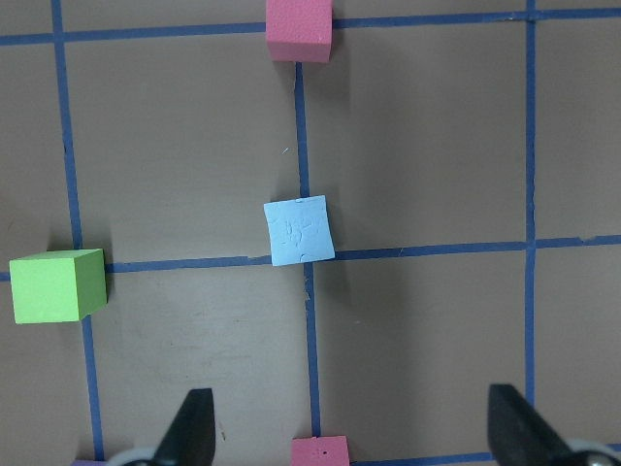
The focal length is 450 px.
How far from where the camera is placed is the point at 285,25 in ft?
1.32

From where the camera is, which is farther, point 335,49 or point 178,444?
point 335,49

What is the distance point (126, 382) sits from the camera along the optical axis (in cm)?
49.1

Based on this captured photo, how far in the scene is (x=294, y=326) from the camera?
19.25 inches

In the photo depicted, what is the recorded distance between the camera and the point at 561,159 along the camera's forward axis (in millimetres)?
479

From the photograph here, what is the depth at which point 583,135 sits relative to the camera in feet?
1.56

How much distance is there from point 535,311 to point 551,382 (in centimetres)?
8.4

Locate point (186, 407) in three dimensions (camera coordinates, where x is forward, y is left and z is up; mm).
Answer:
(132, 37, -51)

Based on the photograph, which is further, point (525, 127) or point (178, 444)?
point (525, 127)

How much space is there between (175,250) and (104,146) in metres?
0.13

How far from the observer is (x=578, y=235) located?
0.49 m

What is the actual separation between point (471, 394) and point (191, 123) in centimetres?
42.2

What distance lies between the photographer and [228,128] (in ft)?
1.54

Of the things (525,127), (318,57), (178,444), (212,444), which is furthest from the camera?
(525,127)

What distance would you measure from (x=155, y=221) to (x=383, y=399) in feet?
1.03

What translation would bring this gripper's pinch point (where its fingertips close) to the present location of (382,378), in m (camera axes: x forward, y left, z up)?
(0.336, -0.064, -0.101)

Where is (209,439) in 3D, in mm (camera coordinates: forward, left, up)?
(140, 32, -64)

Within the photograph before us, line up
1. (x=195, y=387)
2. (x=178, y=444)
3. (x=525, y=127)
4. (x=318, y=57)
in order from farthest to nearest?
(x=195, y=387)
(x=525, y=127)
(x=318, y=57)
(x=178, y=444)

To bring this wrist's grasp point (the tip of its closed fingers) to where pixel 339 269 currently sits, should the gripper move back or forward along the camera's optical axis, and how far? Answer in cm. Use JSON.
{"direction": "forward", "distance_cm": 32.4}

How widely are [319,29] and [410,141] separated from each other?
0.15 meters

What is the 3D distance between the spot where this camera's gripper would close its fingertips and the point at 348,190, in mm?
335

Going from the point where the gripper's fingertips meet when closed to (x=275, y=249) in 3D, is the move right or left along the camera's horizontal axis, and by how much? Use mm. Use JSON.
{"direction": "left", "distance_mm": 48}

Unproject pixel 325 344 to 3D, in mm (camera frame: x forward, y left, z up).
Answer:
(492, -14, -119)

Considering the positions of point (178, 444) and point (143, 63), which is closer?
point (178, 444)

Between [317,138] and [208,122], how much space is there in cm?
11.5

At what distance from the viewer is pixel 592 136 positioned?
477mm

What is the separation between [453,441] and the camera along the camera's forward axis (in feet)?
1.66
